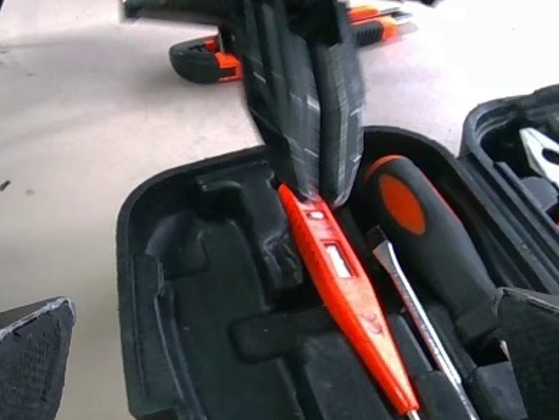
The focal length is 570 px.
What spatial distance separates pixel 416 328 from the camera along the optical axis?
7.72 inches

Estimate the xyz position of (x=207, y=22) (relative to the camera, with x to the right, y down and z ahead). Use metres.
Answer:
(-0.026, -0.066, 0.204)

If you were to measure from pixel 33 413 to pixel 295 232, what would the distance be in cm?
14.5

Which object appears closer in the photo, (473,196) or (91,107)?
(473,196)

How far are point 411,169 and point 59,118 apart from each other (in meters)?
0.186

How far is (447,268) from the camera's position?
0.666ft

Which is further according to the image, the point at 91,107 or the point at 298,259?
the point at 91,107

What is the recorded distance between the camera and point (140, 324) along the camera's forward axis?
0.179 m

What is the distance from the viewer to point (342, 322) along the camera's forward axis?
193mm

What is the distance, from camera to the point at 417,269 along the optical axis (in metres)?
0.209

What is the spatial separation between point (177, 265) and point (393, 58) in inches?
7.41

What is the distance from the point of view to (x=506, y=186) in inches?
8.84

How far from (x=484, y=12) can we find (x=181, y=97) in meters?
0.197

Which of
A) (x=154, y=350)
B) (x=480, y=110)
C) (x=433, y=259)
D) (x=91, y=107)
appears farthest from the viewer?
(x=91, y=107)

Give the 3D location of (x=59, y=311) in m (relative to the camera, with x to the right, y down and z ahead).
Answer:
(-0.037, 0.017, 0.091)

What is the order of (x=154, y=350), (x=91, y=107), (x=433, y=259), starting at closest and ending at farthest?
(x=154, y=350) → (x=433, y=259) → (x=91, y=107)

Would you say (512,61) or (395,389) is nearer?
(395,389)

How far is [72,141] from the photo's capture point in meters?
0.286

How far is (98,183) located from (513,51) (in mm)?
241

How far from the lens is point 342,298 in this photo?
19.4 centimetres

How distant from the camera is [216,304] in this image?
20.8 cm

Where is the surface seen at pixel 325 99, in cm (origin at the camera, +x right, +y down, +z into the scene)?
(1.5, -3.6, 19.4)

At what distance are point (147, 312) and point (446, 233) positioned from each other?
0.360ft
